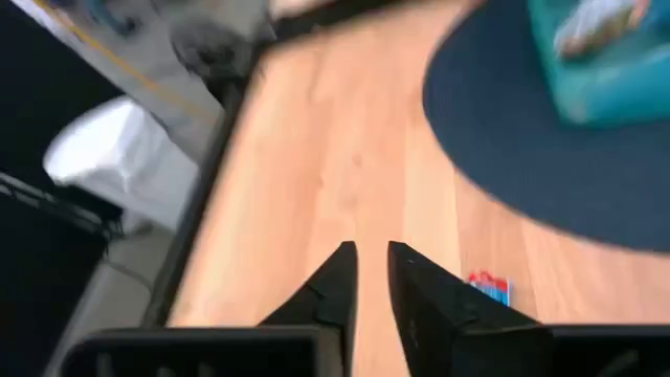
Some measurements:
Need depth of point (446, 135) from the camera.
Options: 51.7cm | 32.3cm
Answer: 32.3cm
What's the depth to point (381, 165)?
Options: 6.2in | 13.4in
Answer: 13.4in
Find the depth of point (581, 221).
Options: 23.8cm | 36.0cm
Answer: 23.8cm
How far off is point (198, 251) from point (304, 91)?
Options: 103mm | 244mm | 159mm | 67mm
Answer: 244mm
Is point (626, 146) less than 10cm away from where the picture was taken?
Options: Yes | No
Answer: No
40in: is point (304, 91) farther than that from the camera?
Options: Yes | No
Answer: No
